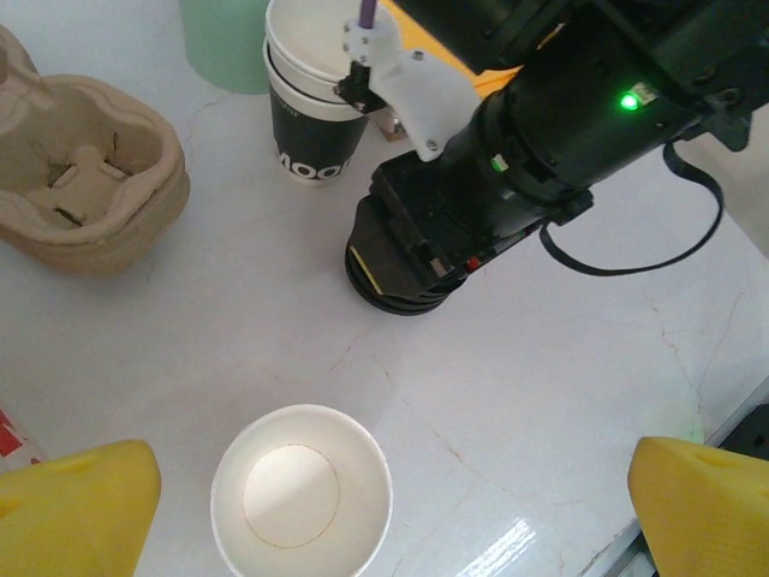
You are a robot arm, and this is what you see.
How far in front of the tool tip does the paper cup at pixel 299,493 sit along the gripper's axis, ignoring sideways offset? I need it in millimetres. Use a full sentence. The forward distance from the fingertips along the tool axis to the paper cup at pixel 299,493 is 150 millimetres.
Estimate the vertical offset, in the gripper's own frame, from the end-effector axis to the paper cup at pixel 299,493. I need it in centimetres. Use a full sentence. The gripper's vertical error to the paper cup at pixel 299,493, expressed in its own frame, is 18.3 centimetres down.
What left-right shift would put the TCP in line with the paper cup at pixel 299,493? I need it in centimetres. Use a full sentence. The left-right offset of the paper cup at pixel 299,493 with respect to the end effector is 5.9 centimetres left.
